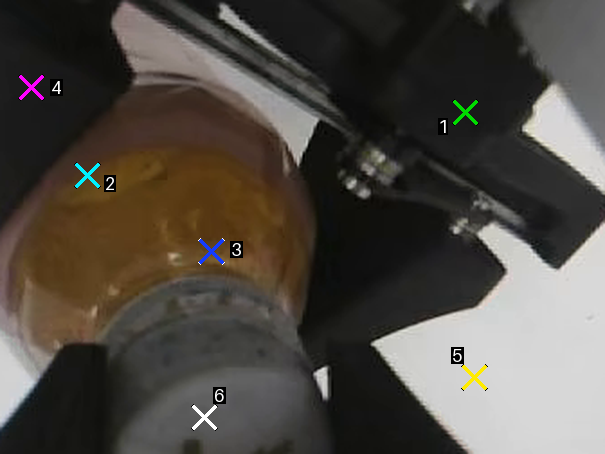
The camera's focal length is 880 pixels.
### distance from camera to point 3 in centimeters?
Approx. 13 cm.

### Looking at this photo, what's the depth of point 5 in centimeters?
Approx. 42 cm.

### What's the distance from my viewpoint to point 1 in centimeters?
Approx. 11 cm.

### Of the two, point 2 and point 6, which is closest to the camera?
Point 6.

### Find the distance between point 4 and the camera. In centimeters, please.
Approx. 11 cm.

